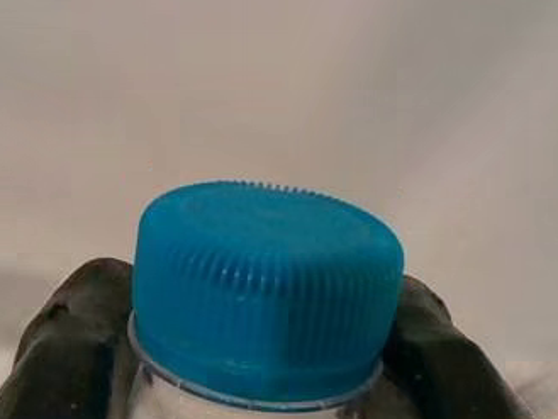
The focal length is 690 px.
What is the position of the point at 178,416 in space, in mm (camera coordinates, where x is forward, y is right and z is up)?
(70, -11, -22)

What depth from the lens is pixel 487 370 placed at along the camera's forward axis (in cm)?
7.3

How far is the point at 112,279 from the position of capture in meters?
0.083

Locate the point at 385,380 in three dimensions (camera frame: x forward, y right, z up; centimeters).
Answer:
(7.5, 1.1, -1.9)

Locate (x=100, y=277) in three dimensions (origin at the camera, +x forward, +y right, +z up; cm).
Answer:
(8.3, -2.2, -0.8)

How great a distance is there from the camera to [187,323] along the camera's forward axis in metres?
0.067

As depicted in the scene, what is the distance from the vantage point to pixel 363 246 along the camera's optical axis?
7.0cm

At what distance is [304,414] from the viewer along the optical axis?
0.072 m

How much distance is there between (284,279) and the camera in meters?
0.064

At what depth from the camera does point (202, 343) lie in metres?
0.066

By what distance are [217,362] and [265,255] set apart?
0.039ft

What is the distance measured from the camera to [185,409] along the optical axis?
69 millimetres

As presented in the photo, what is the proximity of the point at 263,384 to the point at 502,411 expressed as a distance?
2.3 cm

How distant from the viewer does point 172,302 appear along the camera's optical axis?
67 millimetres
